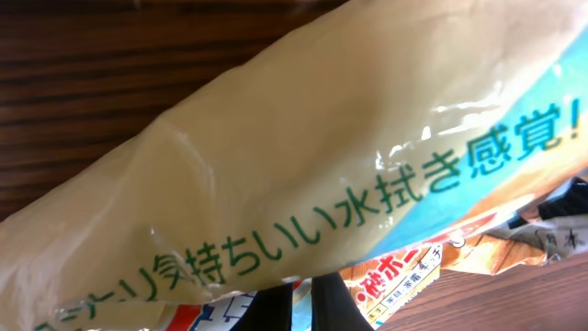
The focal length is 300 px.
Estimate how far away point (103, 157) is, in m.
0.073
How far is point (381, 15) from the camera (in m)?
0.063
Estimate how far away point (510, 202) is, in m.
0.081
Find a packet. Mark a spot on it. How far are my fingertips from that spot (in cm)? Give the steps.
Where the fingertips would meet: at (291, 272), depth ≈ 9.5 cm
Packet: at (352, 148), depth ≈ 6.7 cm
Forward = object depth - fingertip depth = 6.7 - 9.5 = -2.8 cm
Right of the fingertips ≈ 1.4 cm
Down from the fingertips ≈ -3.8 cm
Total distance = √(forward² + right² + down²) = √((-2.8)² + 1.4² + (-3.8)²) = 4.9 cm
